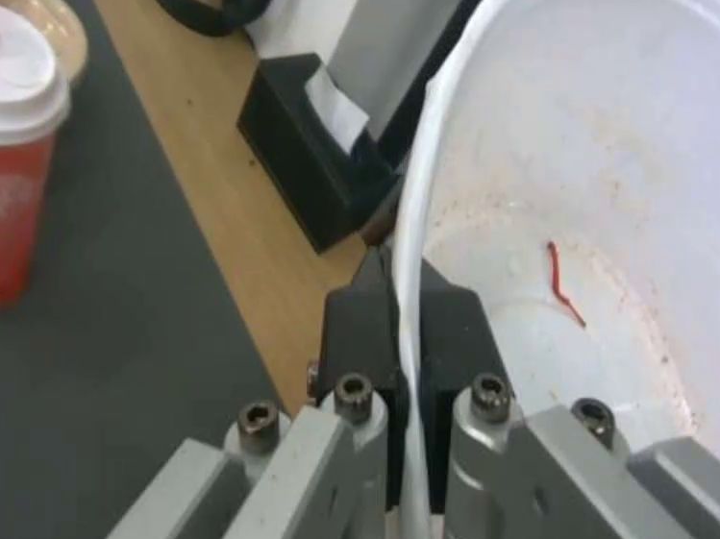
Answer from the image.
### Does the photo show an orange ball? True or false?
false

### Checking: how far is point <565, 72> from my camera right now? A rough figure will do. Use a full sentence.
By my estimate, point <565, 72> is 17 centimeters from the camera.

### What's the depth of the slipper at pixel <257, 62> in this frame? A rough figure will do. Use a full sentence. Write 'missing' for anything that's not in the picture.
missing

### Locate a bowl and estimate the distance from the camera (centimeters). Write 'missing' for anything that's not in the picture.
<642, 158>, 19 centimeters

